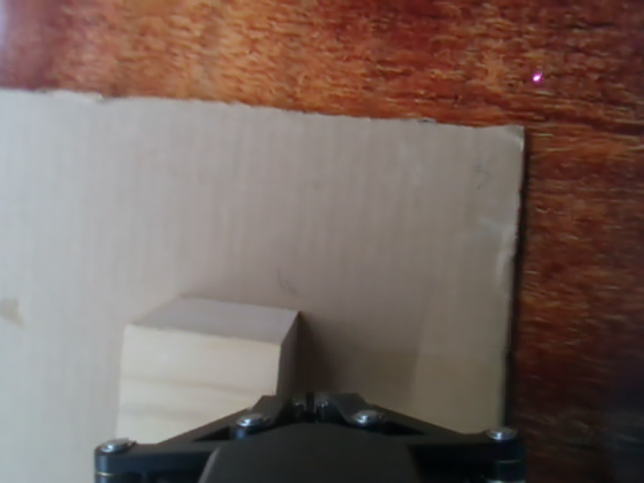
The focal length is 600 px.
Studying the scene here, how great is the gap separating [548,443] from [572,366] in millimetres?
37

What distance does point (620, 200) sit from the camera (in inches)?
10.72

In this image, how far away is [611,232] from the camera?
0.273m

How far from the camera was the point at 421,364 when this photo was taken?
0.280 meters

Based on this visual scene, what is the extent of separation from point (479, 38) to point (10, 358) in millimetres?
267

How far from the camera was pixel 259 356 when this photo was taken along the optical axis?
0.223 meters

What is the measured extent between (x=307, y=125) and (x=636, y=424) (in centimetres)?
20.3

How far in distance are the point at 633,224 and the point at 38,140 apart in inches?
10.88

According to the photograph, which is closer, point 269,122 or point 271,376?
point 271,376

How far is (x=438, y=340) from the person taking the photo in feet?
0.914

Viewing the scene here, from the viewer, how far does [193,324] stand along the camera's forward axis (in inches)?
9.30

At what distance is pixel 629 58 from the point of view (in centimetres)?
26.8

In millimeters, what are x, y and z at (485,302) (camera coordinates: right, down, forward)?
(74, 28, 276)

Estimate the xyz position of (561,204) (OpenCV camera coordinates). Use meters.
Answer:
(0.108, -0.017, 0.274)

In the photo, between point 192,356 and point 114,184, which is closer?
point 192,356

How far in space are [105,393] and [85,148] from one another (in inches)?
4.60

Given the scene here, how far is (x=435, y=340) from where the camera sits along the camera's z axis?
27.9cm

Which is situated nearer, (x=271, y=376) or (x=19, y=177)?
(x=271, y=376)

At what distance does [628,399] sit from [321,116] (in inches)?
7.50

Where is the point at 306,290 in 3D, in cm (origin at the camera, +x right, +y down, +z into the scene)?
(-0.7, 2.3, 28.0)

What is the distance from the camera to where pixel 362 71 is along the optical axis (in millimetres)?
278
